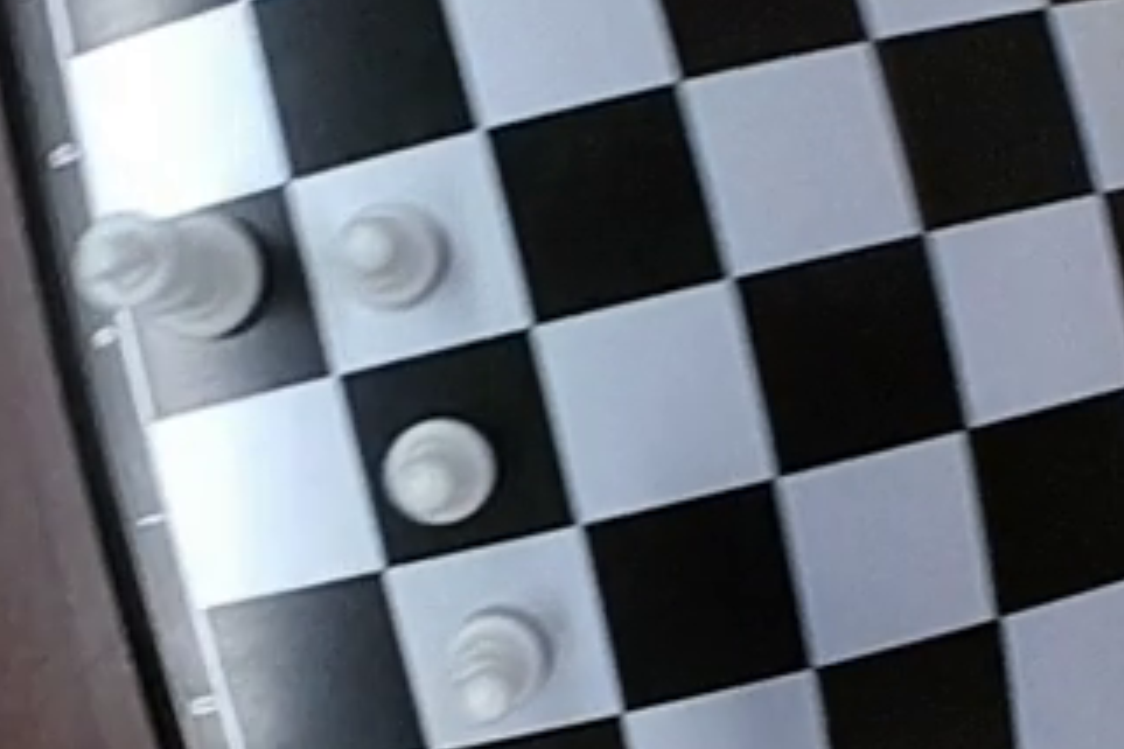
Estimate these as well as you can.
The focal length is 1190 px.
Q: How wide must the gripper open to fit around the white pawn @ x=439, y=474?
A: 1.7 cm.
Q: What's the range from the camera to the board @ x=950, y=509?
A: 17.5 cm.
